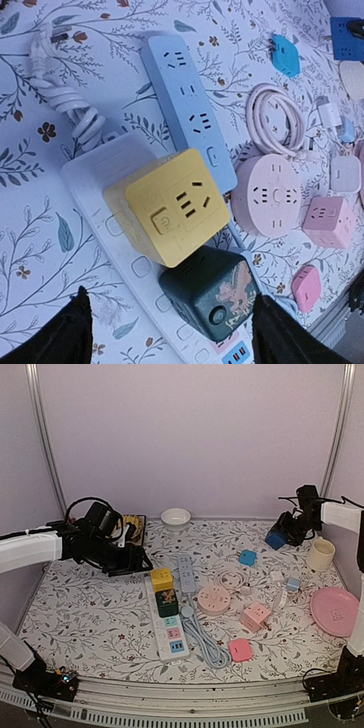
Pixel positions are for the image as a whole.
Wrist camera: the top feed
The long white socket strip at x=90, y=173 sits 19.0 centimetres from the camera.
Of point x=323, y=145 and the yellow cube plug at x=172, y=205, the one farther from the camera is point x=323, y=145.
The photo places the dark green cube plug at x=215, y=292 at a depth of 16.9 centimetres.
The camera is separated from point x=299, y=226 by 35.7 centimetres.
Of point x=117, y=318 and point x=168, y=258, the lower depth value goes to point x=168, y=258.
